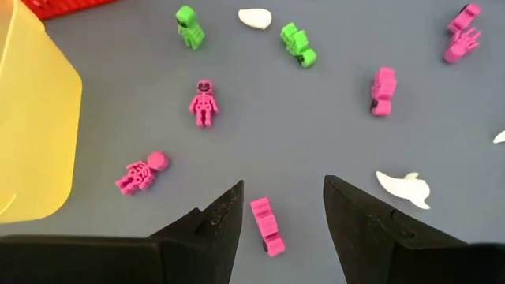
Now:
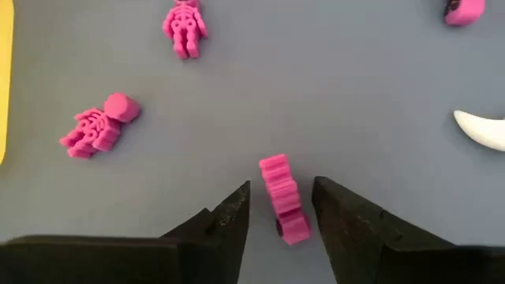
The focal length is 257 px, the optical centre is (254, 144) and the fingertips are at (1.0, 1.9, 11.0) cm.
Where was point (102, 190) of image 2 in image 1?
[141, 218]
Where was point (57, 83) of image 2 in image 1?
[112, 141]
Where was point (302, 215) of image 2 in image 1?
[279, 237]
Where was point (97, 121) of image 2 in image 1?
[142, 170]
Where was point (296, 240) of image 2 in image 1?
[276, 253]
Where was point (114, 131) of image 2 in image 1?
[152, 177]
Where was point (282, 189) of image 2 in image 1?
[266, 220]
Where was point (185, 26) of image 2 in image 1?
[204, 108]
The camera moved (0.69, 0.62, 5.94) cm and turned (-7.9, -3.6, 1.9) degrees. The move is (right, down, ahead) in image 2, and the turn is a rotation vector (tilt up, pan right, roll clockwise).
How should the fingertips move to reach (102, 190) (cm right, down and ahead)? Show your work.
Same point in image 1: (141, 218)
Lens distortion: small
With the camera's turn undone = (141, 218) rotated by (7.9, 3.6, -1.9) degrees = (165, 183)
Disparity in x = 165 - 102 = 63 px
Pixels from centre = 165 - 254 = -89 px
Depth = (focal length × move right - pixels from centre × move ahead) / disparity = (257 × 0.69 - (-89) × 5.94) / 63 = (177.33 - (-528.66)) / 63 = 705.99 / 63 = 11.2 cm
Right of the camera = (x - centre x) × depth / focal length = (102 - 254) × 11.2 / 257 = -6.6 cm
Down from the camera = (y - centre y) × depth / focal length = (190 - 144) × 11.2 / 257 = 2.0 cm
From the fingertips = (right, down, depth) - fingertips = (-6.6, 2.0, 11.2) - (1.0, 1.9, 11.0) = (-7.6, 0.1, 0.2) cm
Would closing now pinch that exact spot? no
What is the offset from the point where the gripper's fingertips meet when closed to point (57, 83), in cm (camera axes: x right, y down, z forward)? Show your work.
Same point in image 1: (112, 141)
Lens distortion: small
With the camera's turn undone = (112, 141) rotated by (7.9, 3.6, -1.9) degrees = (131, 110)
Disparity in x = 131 - 57 = 74 px
Pixels from centre = 131 - 254 = -123 px
Depth = (focal length × move right - pixels from centre × move ahead) / disparity = (257 × 0.69 - (-123) × 5.94) / 74 = (177.33 - (-730.62)) / 74 = 907.95 / 74 = 12.3 cm
Right of the camera ≈ -9.6 cm
Down from the camera ≈ -3.0 cm
From the fingertips = (right, down, depth) - fingertips = (-9.6, -3.0, 12.3) - (1.0, 1.9, 11.0) = (-10.6, -4.9, 1.3) cm
Would closing now pinch that exact spot? no
